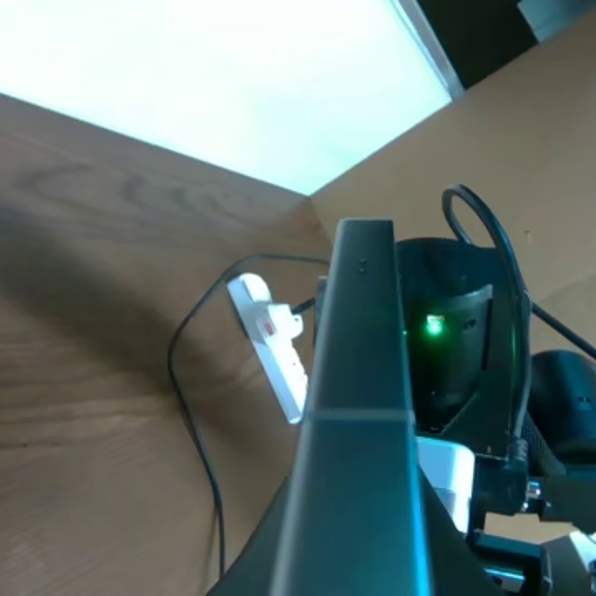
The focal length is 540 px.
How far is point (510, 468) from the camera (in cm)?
15.3
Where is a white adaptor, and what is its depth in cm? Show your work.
Location: (273, 324)
Edges: (258, 354), (301, 333)
Apparent size = sqrt((301 - 258)^2 + (354 - 333)^2) = 48 px
Real size ≈ 6.3 cm
Distance = focal length * real size / apparent size = 540 * 6.3 / 48 = 70.9 cm
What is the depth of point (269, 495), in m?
0.60
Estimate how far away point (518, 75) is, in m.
0.98
